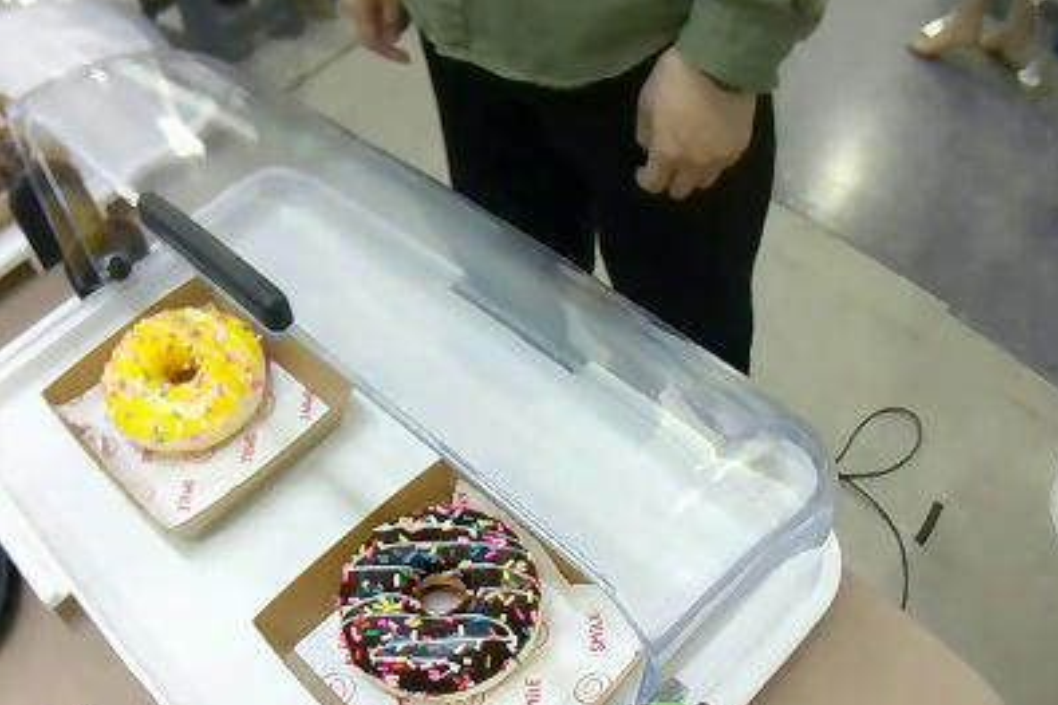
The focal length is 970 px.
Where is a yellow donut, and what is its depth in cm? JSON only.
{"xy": [186, 376], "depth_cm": 53.2}
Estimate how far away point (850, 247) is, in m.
1.688
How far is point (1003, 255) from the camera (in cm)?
163.3
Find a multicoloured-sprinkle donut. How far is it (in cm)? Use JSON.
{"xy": [459, 553], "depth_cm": 43.1}
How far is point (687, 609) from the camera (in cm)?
28.4
